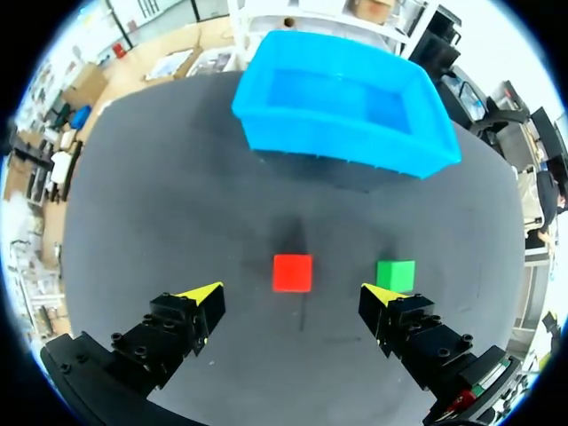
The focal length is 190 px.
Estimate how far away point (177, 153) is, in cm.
18.6
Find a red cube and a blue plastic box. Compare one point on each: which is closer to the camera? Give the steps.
Red cube: at (293, 268), depth ≈ 14.5 cm
Blue plastic box: at (320, 95), depth ≈ 21.0 cm
Compare the depths: 14.5 < 21.0
Closer: red cube
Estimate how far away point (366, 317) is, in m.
0.09
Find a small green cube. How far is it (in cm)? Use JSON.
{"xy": [395, 274], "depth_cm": 14.9}
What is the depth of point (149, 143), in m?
0.19
